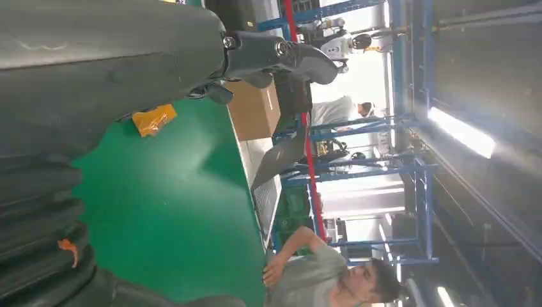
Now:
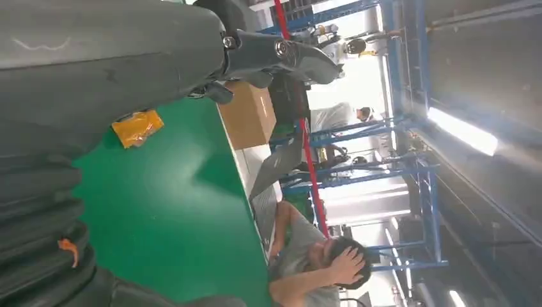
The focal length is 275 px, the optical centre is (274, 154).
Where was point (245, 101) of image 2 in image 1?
[253, 94]
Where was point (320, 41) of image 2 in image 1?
[326, 34]
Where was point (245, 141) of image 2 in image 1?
[250, 133]
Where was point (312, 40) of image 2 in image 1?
[318, 33]
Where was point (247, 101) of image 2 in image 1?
[254, 94]
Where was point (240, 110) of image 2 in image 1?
[246, 103]
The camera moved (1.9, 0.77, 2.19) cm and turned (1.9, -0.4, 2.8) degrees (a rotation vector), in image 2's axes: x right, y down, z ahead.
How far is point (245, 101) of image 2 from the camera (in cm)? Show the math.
In image 1: (253, 94)
Lens distortion: small
With the camera's turn undone = (253, 94) rotated by (-1.9, 0.4, -2.8) degrees = (252, 105)
Parallax in x = 252 - 245 = 7 px, too small to triangulate
Estimated depth ≈ 83.5 cm
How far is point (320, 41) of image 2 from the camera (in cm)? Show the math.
In image 1: (326, 34)
Lens distortion: small
With the camera's turn undone = (326, 34) rotated by (-1.9, 0.4, -2.8) degrees = (322, 42)
Parallax in x = 322 - 320 = 2 px, too small to triangulate
Estimated depth ≈ 254.9 cm
